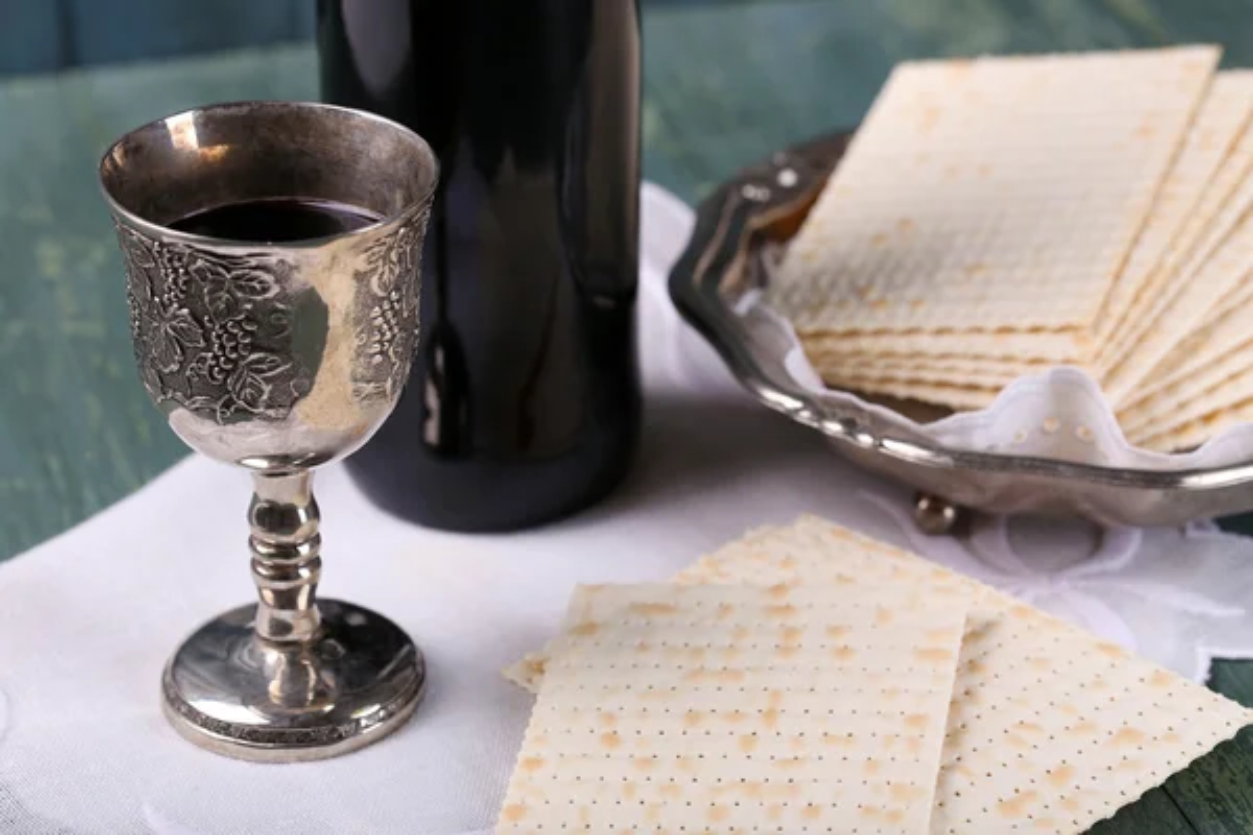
A gripper closing on the goblet stem needs an opening of about 1.4 centimeters.
Out of the goblet stem and the matzo on tray located at column 995, row 195, the one further from the camera is the matzo on tray.
In reality, the matzo on tray located at column 995, row 195 is 8.3 centimeters wide.
From one end to the other, the ornate silver cup is roughly 13.1 centimeters.
Setting the goblet stem against the goblet base, the bigger one is the goblet base.
